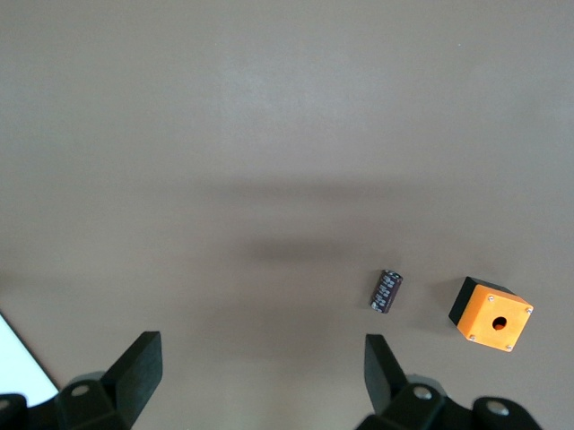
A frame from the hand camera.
Is 23 cm more than the distance from the fingertips to the small dark cylindrical capacitor at (389, 281)?
no
